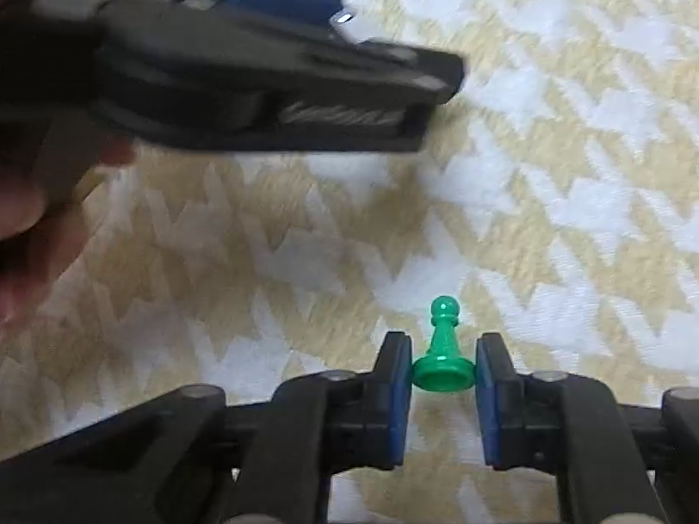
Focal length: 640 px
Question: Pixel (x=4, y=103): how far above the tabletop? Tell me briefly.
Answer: Its height is 12.3 cm.

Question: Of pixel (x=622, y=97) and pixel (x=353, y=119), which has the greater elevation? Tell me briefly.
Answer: Pixel (x=353, y=119) is higher.

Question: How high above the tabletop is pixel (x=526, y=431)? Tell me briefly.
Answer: It's 9.7 cm up.

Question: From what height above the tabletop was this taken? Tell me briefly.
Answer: The camera is at 19.7 cm.

